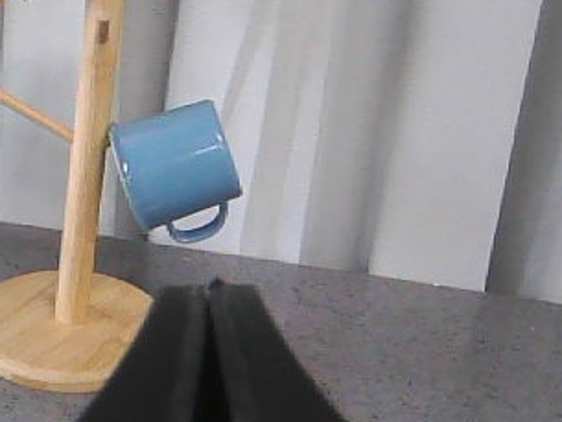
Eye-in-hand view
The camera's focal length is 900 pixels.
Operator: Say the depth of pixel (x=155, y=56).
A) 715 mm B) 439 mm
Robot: A
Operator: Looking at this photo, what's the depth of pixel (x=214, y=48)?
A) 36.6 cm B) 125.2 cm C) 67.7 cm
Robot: C
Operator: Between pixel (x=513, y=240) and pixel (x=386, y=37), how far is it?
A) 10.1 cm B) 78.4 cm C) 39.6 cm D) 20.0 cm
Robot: D
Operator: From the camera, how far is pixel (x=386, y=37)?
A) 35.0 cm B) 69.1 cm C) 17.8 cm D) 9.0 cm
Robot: B
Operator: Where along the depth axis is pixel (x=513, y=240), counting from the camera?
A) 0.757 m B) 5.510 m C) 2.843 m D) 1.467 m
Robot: A
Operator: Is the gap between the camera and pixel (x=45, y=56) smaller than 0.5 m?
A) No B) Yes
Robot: A
